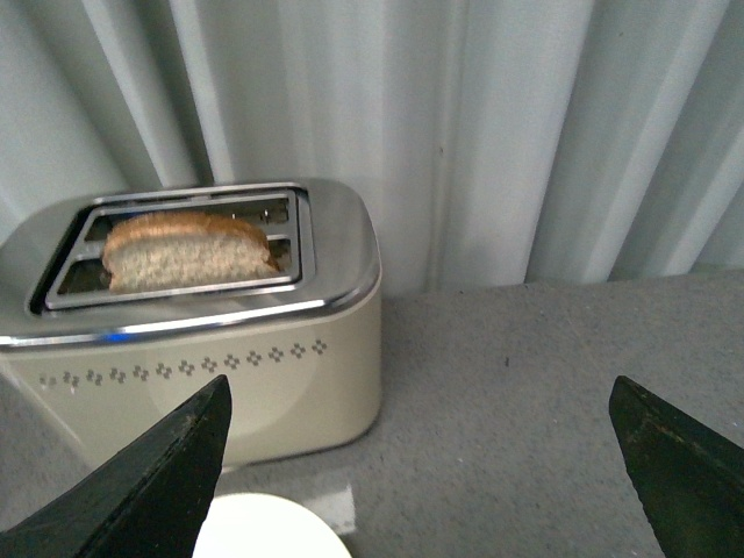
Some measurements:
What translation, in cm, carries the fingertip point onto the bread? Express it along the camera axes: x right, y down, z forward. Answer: (-11.4, -4.2, 15.9)
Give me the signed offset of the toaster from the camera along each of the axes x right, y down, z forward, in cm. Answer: (-15.4, 4.4, 26.5)
